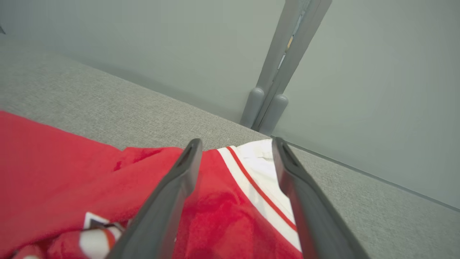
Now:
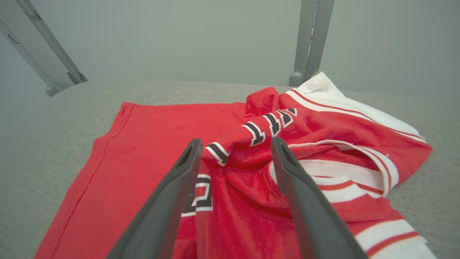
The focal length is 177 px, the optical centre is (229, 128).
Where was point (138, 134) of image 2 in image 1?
out of view
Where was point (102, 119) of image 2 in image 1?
out of view
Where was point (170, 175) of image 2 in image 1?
on the gripper
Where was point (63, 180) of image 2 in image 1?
out of view
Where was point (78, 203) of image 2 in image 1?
out of view
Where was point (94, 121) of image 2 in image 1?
out of view
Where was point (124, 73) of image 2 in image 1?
[39, 22]
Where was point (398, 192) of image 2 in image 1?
out of view
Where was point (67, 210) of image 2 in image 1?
out of view
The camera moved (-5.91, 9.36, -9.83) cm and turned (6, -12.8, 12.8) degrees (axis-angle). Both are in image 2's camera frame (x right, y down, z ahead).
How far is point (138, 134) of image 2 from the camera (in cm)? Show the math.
In image 1: out of view, so can't triangulate
Depth ≈ 22.8 cm
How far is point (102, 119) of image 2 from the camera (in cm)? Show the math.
In image 1: out of view, so can't triangulate
Depth ≈ 27.4 cm
